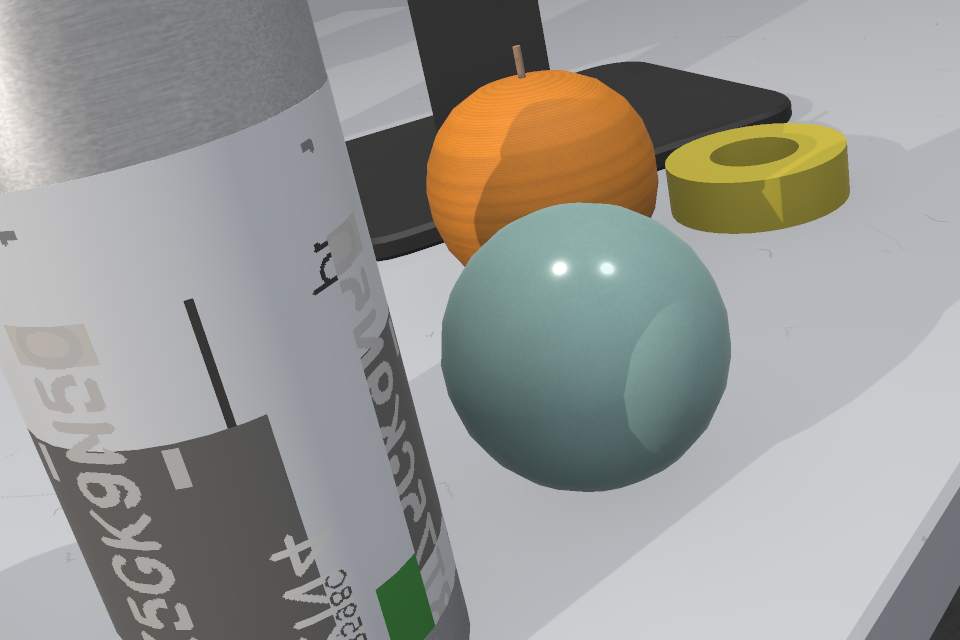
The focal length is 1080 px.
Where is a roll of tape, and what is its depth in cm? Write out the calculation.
Location: (762, 187)
Endpoints: (668, 190), (848, 167)
Size in the image = sqrt((848 - 668)^2 + (190 - 167)^2) = 181 px
Real size ≈ 6.3 cm
Depth = focal length * real size / size in the image = 1080 * 6.3 / 181 = 37.6 cm
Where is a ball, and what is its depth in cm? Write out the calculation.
Location: (585, 347)
Endpoints: (441, 347), (730, 347)
Size in the image = 730 - 441 = 289 px
Real size ≈ 6.3 cm
Depth = focal length * real size / size in the image = 1080 * 6.3 / 289 = 23.5 cm
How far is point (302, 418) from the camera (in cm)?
17.1
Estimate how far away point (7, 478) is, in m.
0.324
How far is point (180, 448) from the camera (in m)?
0.165
